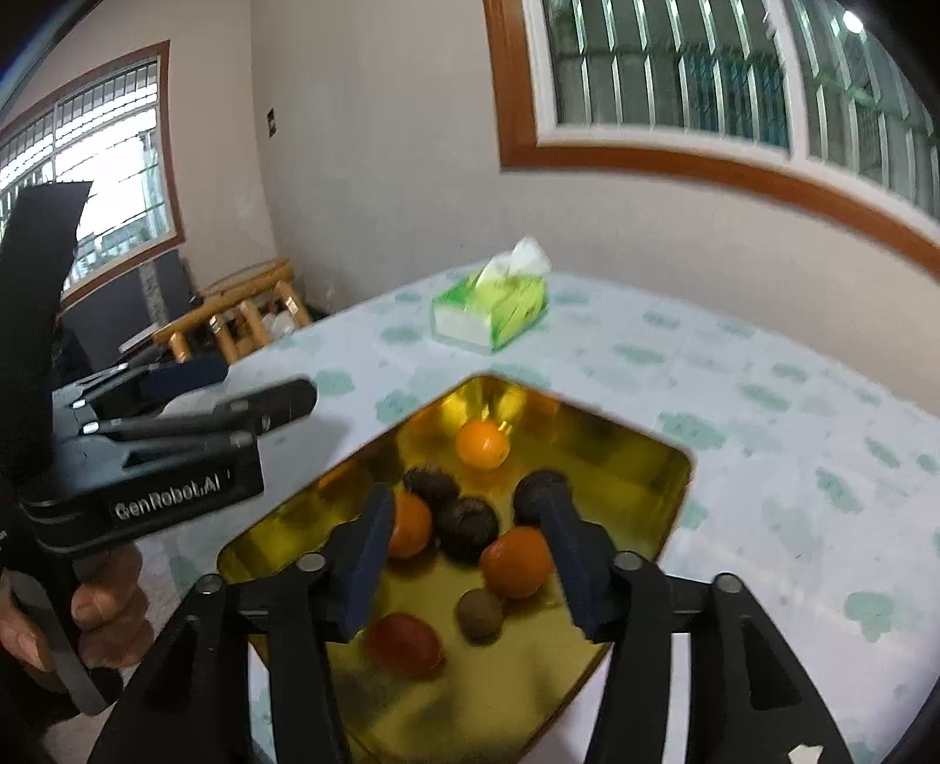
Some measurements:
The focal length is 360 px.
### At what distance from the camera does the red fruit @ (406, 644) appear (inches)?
5.4 in

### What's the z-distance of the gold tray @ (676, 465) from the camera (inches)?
7.7 in

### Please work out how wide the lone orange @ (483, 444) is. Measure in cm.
3.9 cm

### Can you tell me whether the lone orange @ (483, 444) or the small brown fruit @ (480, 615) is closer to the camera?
the small brown fruit

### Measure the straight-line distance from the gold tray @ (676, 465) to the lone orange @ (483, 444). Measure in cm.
13.0 cm

